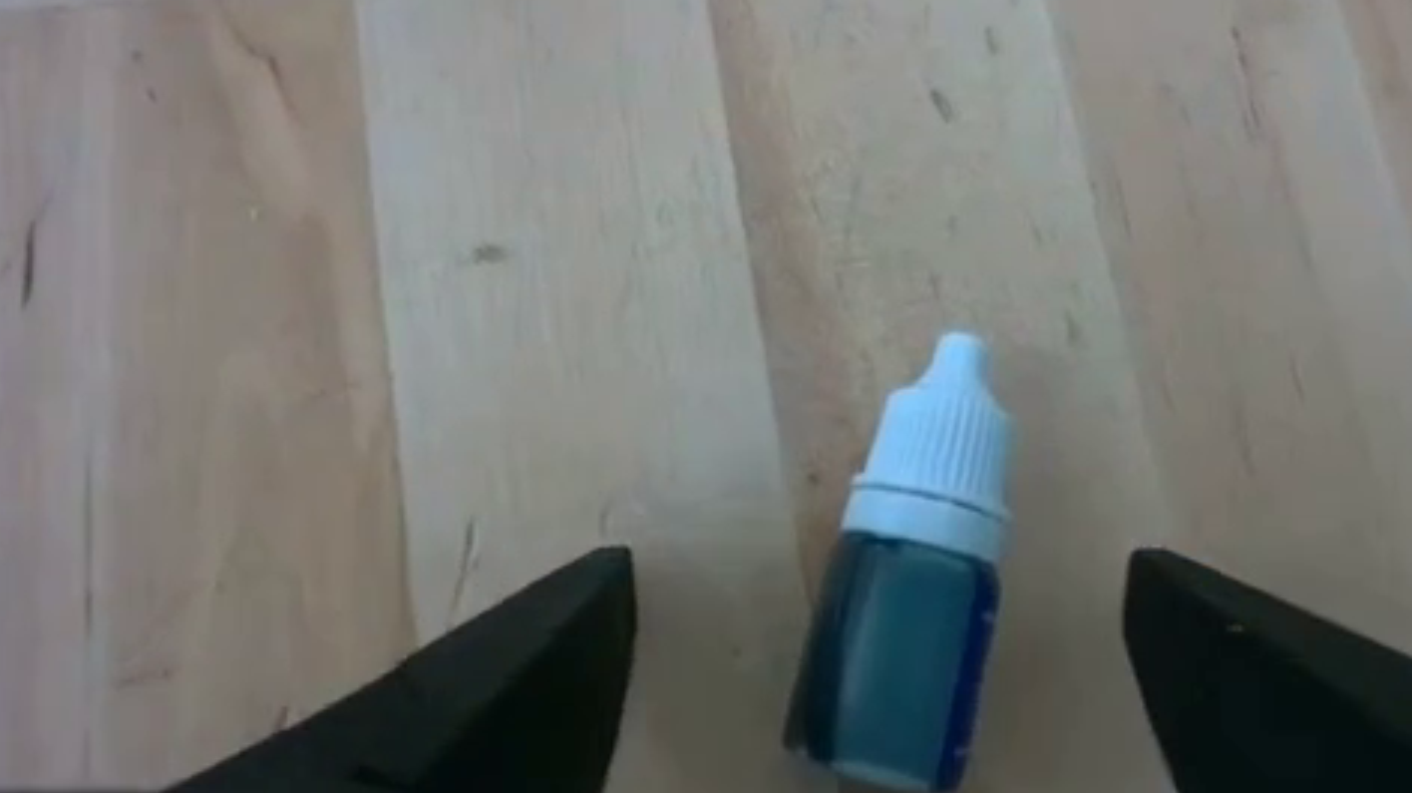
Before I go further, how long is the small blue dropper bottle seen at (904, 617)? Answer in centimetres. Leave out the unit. 5
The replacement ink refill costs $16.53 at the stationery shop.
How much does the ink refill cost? $16.53
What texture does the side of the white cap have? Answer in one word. Ridged
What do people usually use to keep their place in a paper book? A bookmark
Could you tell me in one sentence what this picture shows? A small bottle with a white cap lies on a wooden surface between two dark gripper fingers.
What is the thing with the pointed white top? It is a small dropper bottle.
